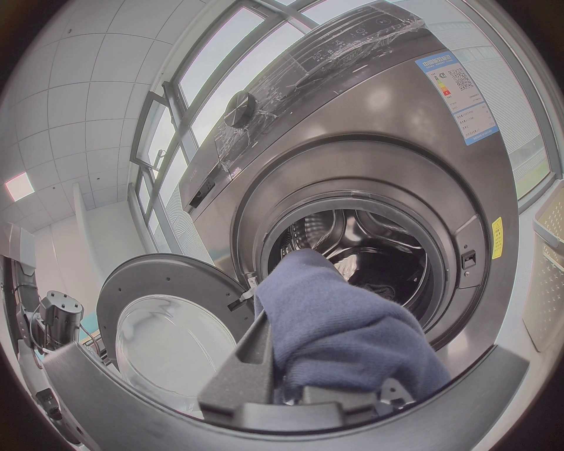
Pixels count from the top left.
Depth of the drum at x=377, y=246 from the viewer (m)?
The depth is 0.435 metres.
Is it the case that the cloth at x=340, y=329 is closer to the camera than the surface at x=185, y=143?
Yes
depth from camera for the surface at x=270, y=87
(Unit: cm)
16.5 centimetres or so.
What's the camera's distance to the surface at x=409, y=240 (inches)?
It's roughly 15.0 inches from the lens.
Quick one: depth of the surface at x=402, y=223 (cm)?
I'd estimate 15.0 centimetres.
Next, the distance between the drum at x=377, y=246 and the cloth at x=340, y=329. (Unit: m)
That's roughly 0.469 metres.
